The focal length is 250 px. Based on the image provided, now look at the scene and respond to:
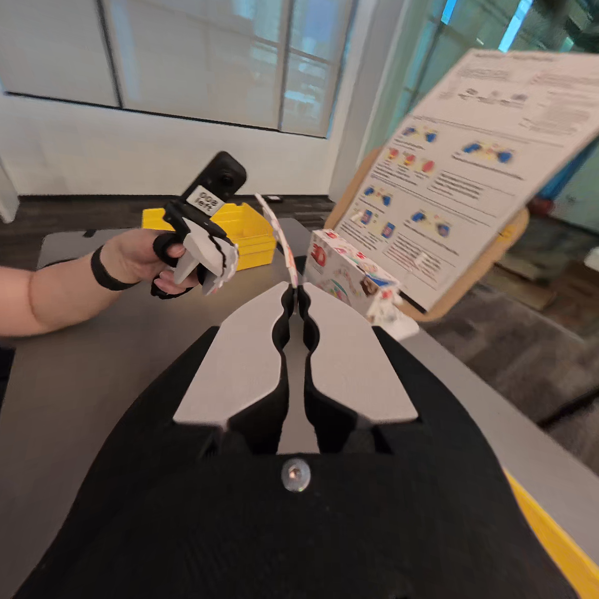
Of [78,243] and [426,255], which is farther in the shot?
[78,243]

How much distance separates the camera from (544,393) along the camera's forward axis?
4.898 feet

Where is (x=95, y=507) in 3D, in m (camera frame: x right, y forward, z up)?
(-0.040, 0.049, -0.041)

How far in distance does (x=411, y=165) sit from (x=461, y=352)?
156.8 cm

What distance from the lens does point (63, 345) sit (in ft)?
1.399

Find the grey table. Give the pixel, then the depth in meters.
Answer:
(97, 372), 0.402 meters

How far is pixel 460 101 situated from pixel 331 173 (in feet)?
11.366

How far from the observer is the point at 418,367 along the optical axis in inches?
3.11

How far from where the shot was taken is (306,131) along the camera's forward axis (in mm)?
3119

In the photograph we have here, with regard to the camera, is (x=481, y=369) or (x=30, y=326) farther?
(x=481, y=369)

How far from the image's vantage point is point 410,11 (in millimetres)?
2534

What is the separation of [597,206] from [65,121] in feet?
24.577

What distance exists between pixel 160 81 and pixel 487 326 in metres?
3.419

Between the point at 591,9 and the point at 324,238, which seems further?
the point at 591,9

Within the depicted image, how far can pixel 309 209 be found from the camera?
326.8 cm

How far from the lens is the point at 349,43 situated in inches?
106.79

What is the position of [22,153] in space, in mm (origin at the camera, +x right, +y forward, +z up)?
(-2223, 2020, 1175)

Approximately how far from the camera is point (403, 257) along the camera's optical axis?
1.531ft
